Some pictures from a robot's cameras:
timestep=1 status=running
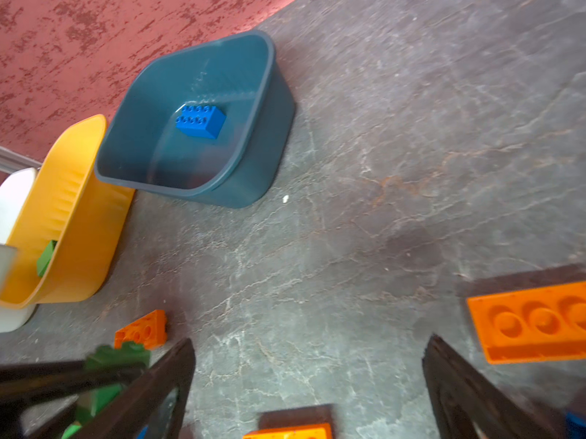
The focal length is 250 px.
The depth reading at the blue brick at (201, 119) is 0.31 metres.
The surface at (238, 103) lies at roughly 0.32 metres from the camera.
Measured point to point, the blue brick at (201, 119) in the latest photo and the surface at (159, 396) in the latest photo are 0.29 metres apart.
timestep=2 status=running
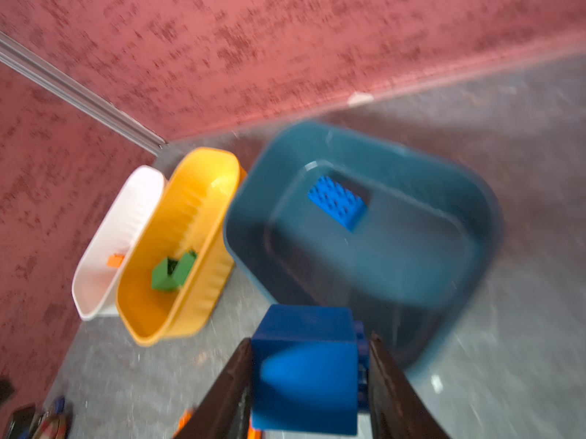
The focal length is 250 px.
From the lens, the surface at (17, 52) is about 0.48 metres away.
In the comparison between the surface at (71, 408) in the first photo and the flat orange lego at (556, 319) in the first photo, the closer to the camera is the flat orange lego at (556, 319) in the first photo.
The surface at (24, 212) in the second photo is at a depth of 0.52 metres.
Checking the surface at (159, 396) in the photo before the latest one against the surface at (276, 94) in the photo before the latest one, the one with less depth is the surface at (159, 396) in the photo before the latest one.
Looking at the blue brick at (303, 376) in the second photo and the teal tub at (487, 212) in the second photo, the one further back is the teal tub.
